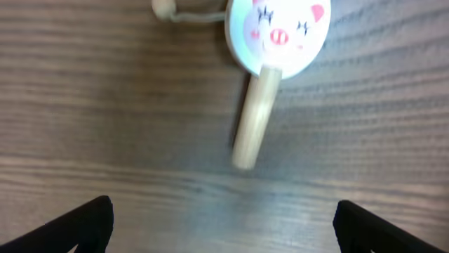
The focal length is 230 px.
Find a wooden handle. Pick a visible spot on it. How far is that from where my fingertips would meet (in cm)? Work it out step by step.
Where the fingertips would meet: pixel (223, 207), depth ≈ 9.5 cm
Wooden handle: pixel (262, 88), depth ≈ 11.7 cm
Forward = object depth − fingertip depth = 11.7 − 9.5 = 2.2 cm
Right of the fingertips ≈ 2.0 cm
Down from the fingertips ≈ -5.3 cm
Distance = √(forward² + right² + down²) = √(2.2² + 2.0² + (-5.3)²) = 6.1 cm
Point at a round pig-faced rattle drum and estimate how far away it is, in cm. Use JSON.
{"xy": [276, 28], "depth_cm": 10.8}
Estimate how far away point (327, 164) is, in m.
0.145
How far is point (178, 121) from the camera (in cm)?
14.3
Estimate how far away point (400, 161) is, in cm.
14.2
